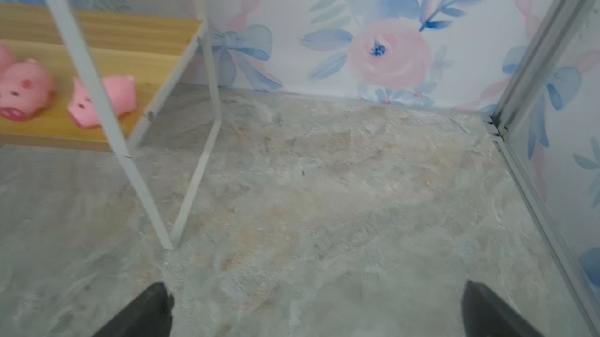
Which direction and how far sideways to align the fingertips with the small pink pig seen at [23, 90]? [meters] left by 0.226 m
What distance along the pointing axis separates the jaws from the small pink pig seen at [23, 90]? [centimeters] roughly 15.4 cm
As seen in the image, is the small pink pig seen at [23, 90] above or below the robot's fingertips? above
